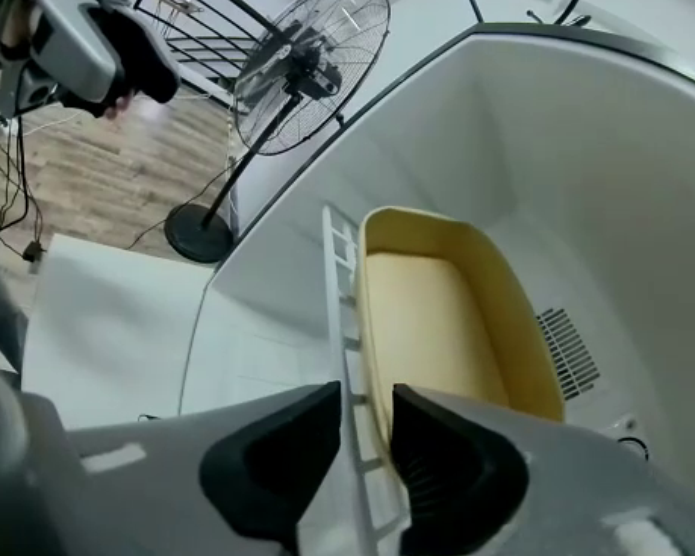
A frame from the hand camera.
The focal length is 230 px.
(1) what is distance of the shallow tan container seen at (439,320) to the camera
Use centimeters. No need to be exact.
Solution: ~15 cm
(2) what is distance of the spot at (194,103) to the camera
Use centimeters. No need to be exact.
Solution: ~174 cm
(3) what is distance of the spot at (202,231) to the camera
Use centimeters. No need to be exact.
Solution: ~118 cm
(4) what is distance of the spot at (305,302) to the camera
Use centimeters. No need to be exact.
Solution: ~34 cm
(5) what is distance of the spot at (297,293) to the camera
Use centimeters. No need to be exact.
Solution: ~32 cm
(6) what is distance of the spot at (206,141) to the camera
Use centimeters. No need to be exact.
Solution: ~163 cm
